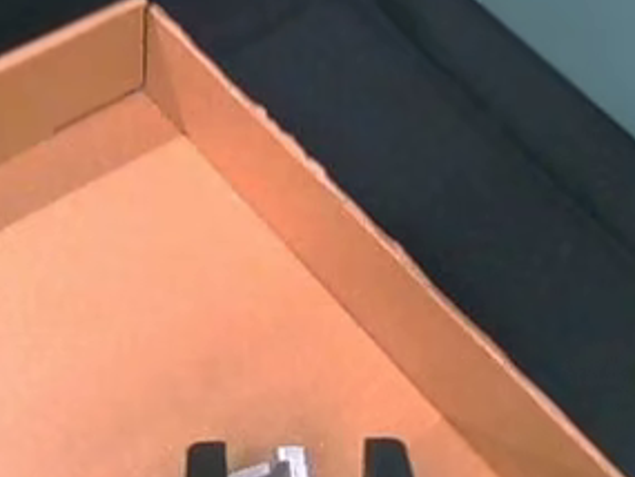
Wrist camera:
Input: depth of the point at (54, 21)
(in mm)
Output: 307 millimetres
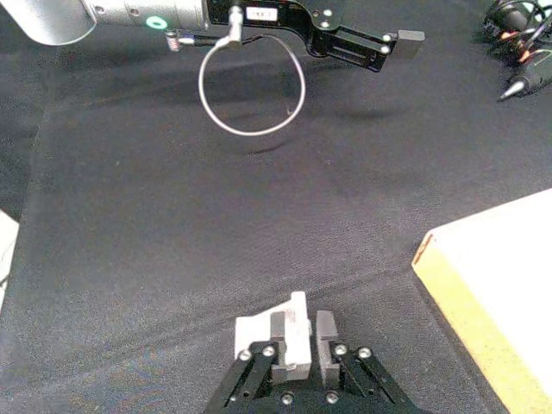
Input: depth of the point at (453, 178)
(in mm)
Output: 274 millimetres
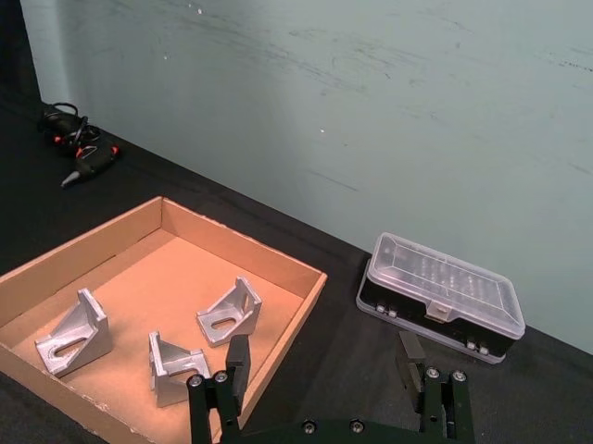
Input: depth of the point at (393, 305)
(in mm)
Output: 362 millimetres
